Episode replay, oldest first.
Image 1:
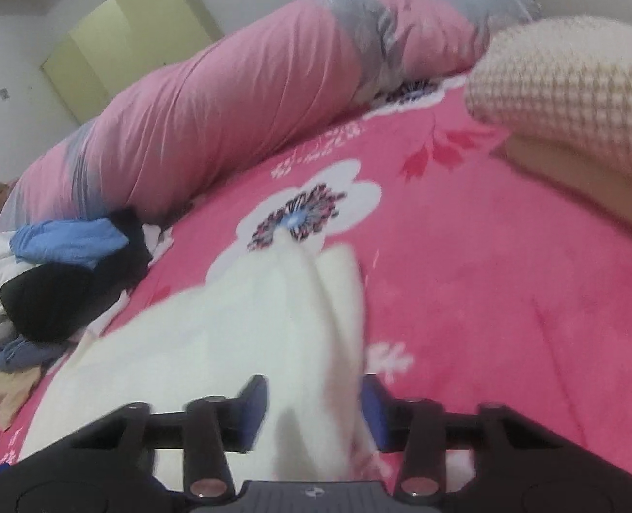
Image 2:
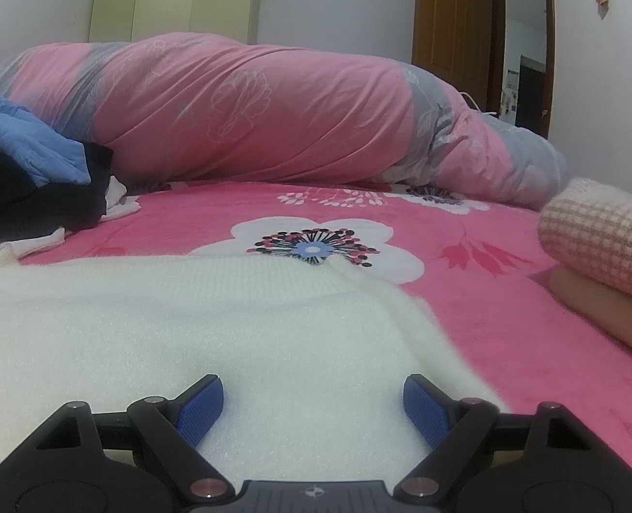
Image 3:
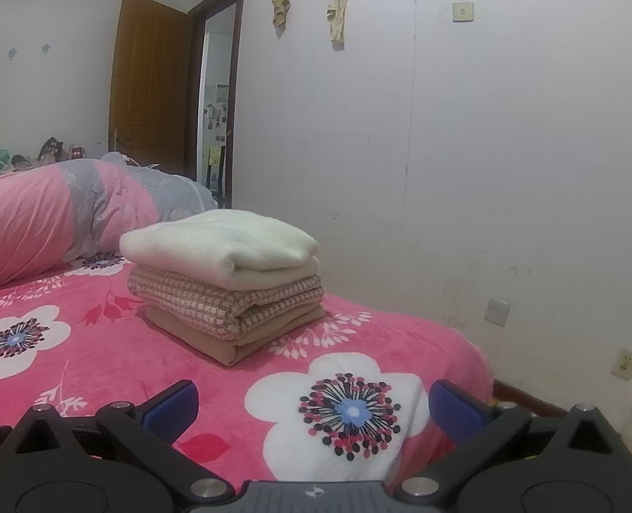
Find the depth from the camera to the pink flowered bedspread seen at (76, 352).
Close to 18.3 in.
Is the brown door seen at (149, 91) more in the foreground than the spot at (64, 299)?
nope
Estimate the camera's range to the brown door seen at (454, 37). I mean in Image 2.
About 76.2 in from the camera.
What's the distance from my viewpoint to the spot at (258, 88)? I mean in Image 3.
72.3 in.
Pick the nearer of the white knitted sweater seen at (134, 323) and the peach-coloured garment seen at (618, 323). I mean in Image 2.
That's the white knitted sweater.
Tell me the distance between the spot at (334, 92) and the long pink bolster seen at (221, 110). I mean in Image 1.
That's roughly 8.2 in.
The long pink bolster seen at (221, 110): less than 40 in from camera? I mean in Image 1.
yep
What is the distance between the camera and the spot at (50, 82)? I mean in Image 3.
69.3 in.
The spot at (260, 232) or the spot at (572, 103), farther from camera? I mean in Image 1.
The spot at (260, 232), by depth.
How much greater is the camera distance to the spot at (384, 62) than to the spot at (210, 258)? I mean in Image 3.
Around 33.1 in deeper.
